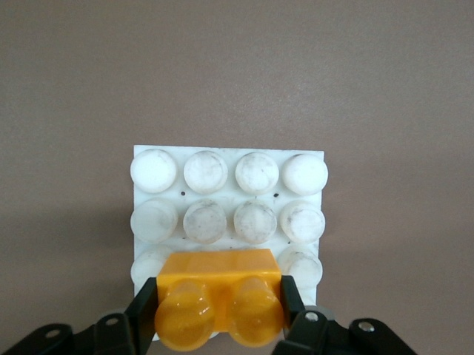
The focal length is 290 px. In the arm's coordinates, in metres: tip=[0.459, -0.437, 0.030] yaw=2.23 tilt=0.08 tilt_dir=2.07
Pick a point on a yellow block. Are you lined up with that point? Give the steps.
Yellow block: pixel (219, 299)
Going straight down, the gripper lands at: (221, 289)
Error right in the image ≈ -0.001 m
Error up in the image ≈ 0.003 m
Image right, in the arm's axes = (cos(yaw), sin(yaw)) = (cos(2.23), sin(2.23)) = (-0.612, 0.790)
Image up, in the arm's axes = (-sin(yaw), cos(yaw)) = (-0.790, -0.612)
Move = error right × image right + error up × image up = -0.001 × (-0.612, 0.790) + 0.003 × (-0.790, -0.612) = (-0.002, -0.003) m
New position = tip + move = (0.459, -0.437) + (-0.002, -0.003) = (0.457, -0.440) m
Distance to move = √((-0.002)² + (-0.003)²) = 0.004 m
Lined up (within 0.02 m)? 0.004 < 0.02, so yes
